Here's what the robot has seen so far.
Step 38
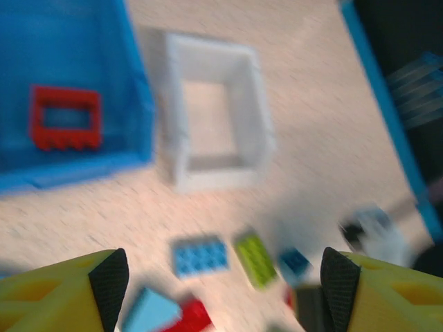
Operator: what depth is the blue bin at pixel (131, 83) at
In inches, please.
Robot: about 10.0 in
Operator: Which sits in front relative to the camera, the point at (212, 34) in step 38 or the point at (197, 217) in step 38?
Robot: the point at (197, 217) in step 38
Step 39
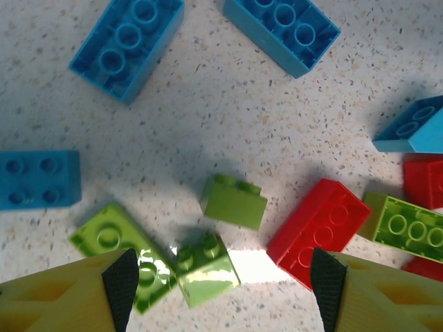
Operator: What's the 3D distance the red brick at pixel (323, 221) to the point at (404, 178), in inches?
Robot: about 3.2 in
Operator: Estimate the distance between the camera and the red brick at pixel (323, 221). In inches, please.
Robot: about 6.5 in
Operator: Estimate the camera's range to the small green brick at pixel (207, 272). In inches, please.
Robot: about 5.7 in
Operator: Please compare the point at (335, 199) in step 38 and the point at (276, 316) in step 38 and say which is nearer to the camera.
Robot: the point at (276, 316) in step 38
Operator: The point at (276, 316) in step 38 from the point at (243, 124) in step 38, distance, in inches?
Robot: about 10.2 in
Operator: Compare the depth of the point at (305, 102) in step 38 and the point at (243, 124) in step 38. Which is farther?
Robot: the point at (305, 102) in step 38
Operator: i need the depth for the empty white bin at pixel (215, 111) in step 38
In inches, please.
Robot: about 15.6 in
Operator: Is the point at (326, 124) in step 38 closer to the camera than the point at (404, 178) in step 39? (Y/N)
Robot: N
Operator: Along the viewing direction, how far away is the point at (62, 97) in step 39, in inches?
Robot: about 6.2 in
